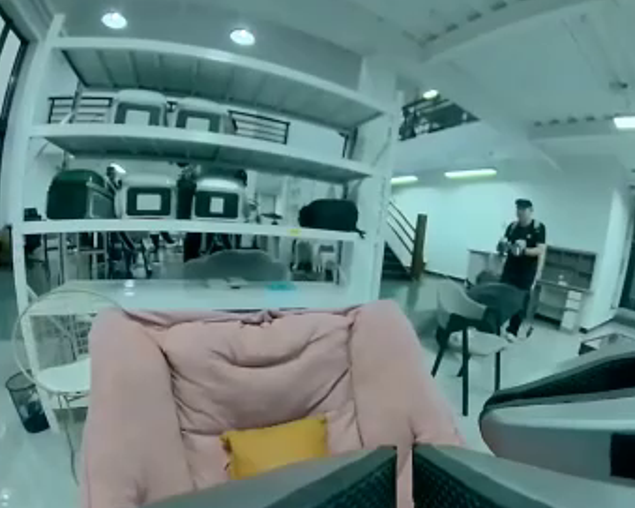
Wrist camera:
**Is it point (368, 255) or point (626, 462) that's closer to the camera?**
point (626, 462)

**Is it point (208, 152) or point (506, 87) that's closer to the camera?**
point (208, 152)

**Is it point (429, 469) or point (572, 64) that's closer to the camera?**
point (429, 469)

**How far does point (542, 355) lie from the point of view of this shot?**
about 2.3 m

